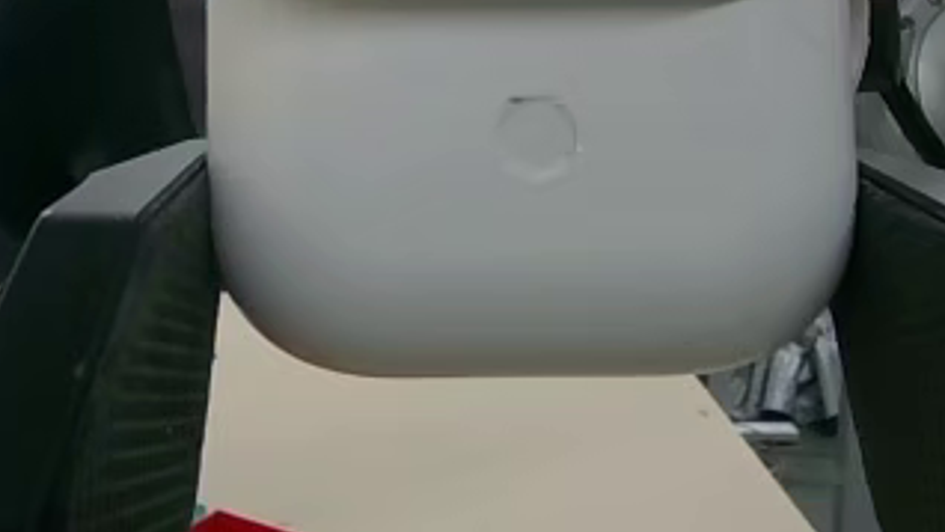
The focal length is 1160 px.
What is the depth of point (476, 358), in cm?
8.9
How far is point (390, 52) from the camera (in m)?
0.088
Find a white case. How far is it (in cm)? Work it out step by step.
Pixel: (482, 170)
Edge pixels: (212, 177), (854, 166)
Span in the image = √((854 - 212)² + (177 - 166)²) = 642 px
Physical span ≈ 5.0 cm
Depth = focal length · physical span / span in the image = 1160 · 5.0 / 642 = 9.0 cm
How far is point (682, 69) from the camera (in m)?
0.087
